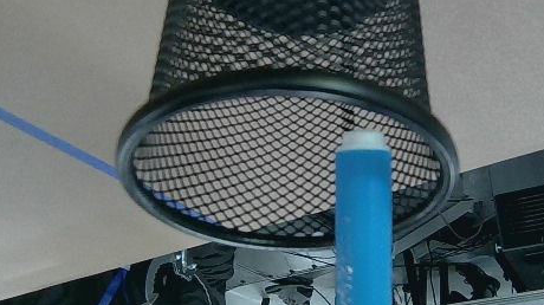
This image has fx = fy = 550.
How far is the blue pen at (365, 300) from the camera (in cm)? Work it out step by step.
True span ≈ 1.3 cm
Opposite edges: (335, 300), (390, 300)
Span in the image = 390 − 335 = 55 px
Depth = focal length × true span / span in the image = 550 × 1.3 / 55 = 13.0 cm
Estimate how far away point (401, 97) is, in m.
0.121
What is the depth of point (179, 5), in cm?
15.0
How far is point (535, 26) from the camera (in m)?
0.228
